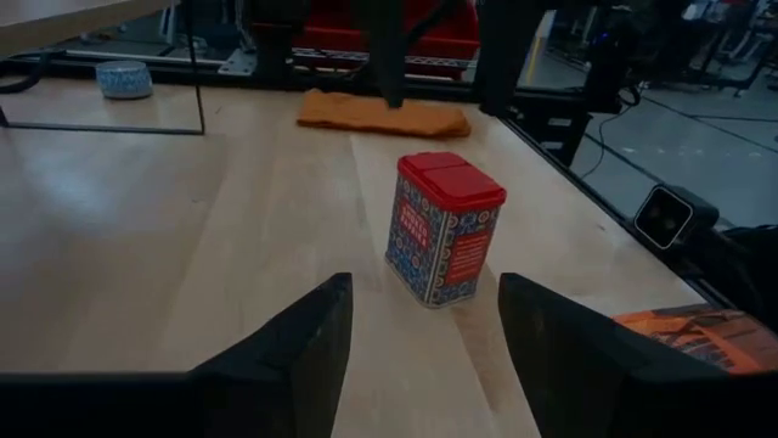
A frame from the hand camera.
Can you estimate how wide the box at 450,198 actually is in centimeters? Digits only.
6.7

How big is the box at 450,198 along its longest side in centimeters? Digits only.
10.1

